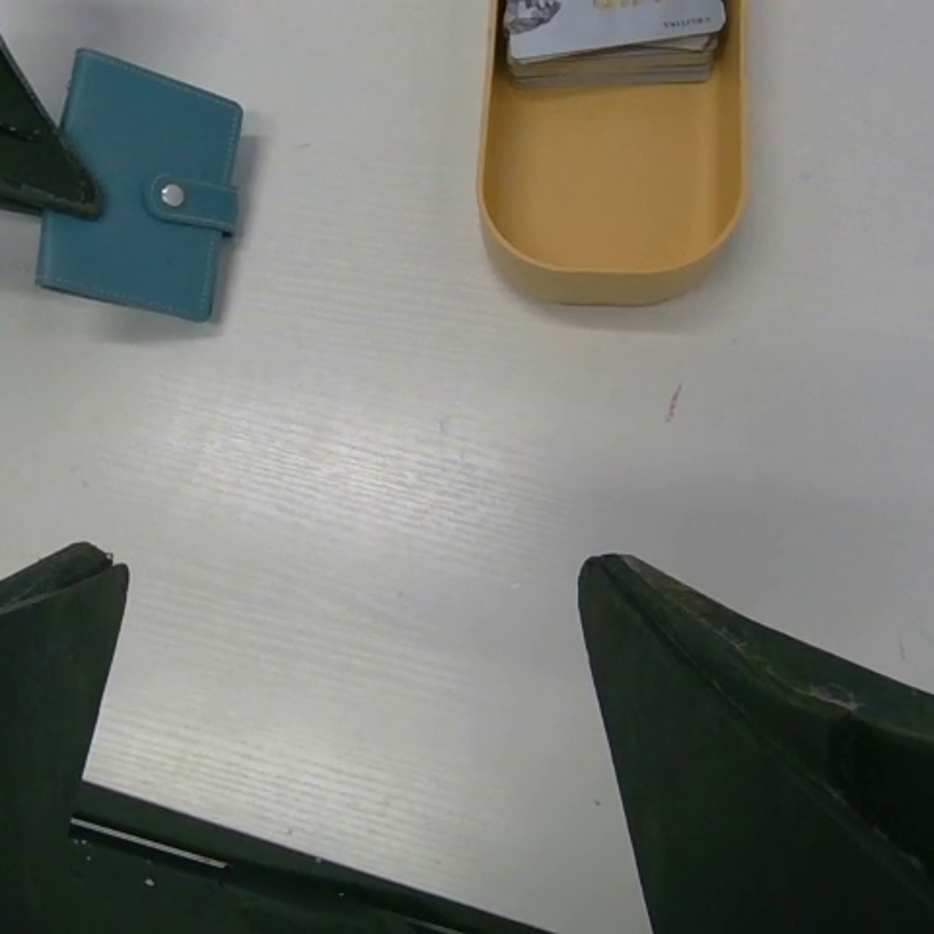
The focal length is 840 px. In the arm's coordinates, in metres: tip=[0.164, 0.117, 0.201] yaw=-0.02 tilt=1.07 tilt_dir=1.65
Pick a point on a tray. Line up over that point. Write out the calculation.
Tray: at (611, 164)
Spot straight below the gripper: (438, 600)
Error right in the image ≈ 0.078 m
Error up in the image ≈ 0.188 m
Image right, in the arm's axes = (cos(yaw), sin(yaw)) = (cos(-0.02), sin(-0.02)) = (1.000, -0.020)
Image up, in the arm's axes = (-sin(yaw), cos(yaw)) = (0.020, 1.000)
Move = error right · image right + error up · image up = 0.078 · (1.000, -0.020) + 0.188 · (0.020, 1.000) = (0.082, 0.186) m
Target = tip + move = (0.164, 0.117) + (0.082, 0.186) = (0.246, 0.303) m
Length of the move = √(0.082² + 0.186²) = 0.203 m
Lined up before the move (within 0.02 m)? 0.203 ≥ 0.02, so no
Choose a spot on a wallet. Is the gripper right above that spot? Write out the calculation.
Wallet: at (152, 131)
Spot straight below the gripper: (438, 600)
Error right in the image ≈ -0.120 m
Error up in the image ≈ 0.202 m
Image right, in the arm's axes = (cos(yaw), sin(yaw)) = (cos(-0.02), sin(-0.02)) = (1.000, -0.020)
Image up, in the arm's axes = (-sin(yaw), cos(yaw)) = (0.020, 1.000)
Move = error right · image right + error up · image up = -0.120 · (1.000, -0.020) + 0.202 · (0.020, 1.000) = (-0.116, 0.204) m
Target = tip + move = (0.164, 0.117) + (-0.116, 0.204) = (0.048, 0.321) m
Length of the move = √((-0.116)² + 0.204²) = 0.235 m
Lined up (within 0.02 m)? 0.235 ≥ 0.02, so no
